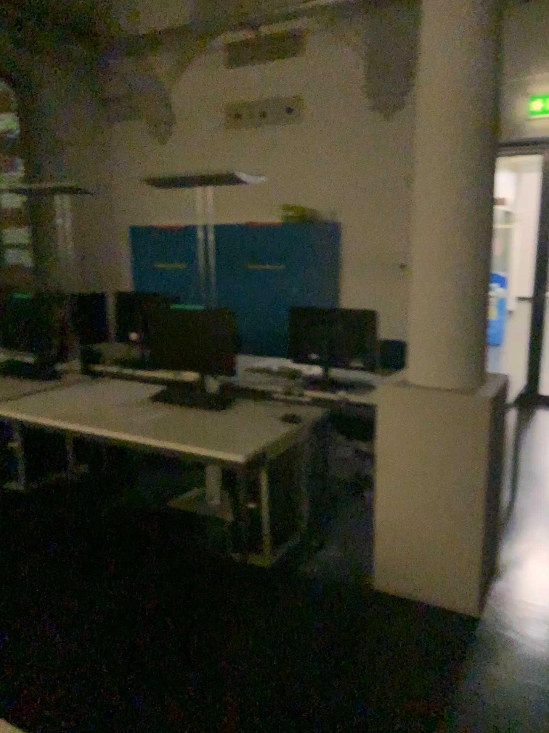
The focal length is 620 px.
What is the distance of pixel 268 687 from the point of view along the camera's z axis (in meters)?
2.21

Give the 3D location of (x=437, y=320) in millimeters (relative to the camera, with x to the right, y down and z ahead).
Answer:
(687, -158, 2576)

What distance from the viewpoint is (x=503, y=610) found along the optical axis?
8.60 ft

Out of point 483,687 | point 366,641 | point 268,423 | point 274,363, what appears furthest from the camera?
point 274,363

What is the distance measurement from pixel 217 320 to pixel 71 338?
1.59 metres

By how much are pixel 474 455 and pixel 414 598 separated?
2.39 ft

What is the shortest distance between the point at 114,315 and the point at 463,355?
2583mm

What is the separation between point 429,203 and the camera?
2.49 metres

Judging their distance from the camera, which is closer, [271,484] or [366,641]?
[366,641]

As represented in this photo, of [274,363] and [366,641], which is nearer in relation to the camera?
[366,641]

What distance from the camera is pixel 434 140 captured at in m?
2.47

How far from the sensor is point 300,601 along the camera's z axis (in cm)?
271

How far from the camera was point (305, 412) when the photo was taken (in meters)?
3.09

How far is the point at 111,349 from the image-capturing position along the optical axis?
418cm

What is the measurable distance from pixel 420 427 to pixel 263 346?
7.96ft

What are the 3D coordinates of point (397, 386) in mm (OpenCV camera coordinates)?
(531, 120, 2633)

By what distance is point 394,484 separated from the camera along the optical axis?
8.65ft

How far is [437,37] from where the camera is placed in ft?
7.90

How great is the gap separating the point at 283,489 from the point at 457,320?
115 centimetres

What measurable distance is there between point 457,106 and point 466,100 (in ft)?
0.12

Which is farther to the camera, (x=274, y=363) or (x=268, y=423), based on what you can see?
(x=274, y=363)

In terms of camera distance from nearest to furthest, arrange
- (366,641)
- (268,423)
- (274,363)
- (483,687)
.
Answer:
1. (483,687)
2. (366,641)
3. (268,423)
4. (274,363)

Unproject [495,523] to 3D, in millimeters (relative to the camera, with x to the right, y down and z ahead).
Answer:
(1172, 875, 3258)
